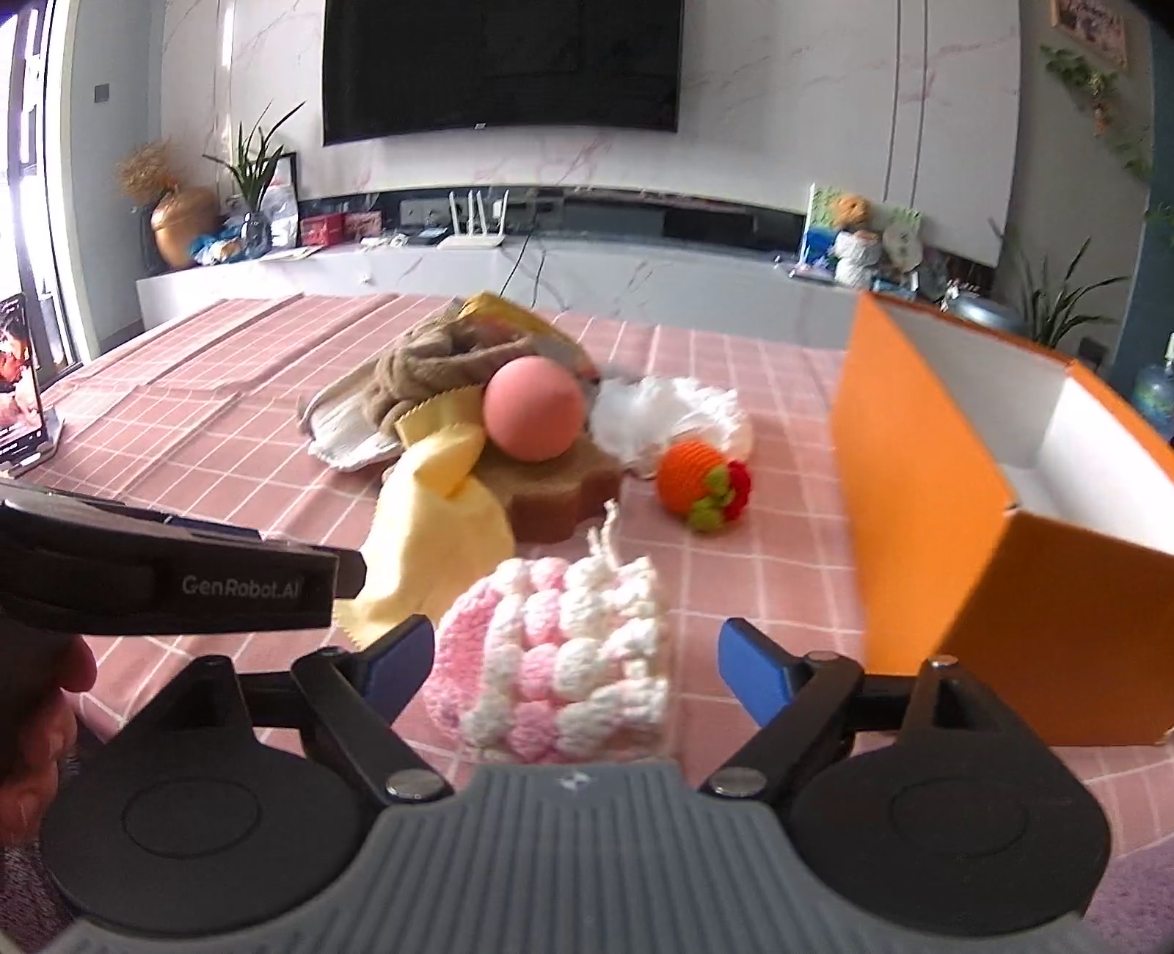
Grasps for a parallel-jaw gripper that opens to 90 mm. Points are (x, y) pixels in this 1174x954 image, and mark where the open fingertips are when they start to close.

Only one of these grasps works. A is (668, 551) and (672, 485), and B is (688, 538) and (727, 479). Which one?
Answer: B

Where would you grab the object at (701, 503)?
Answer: [[643, 489], [756, 511]]

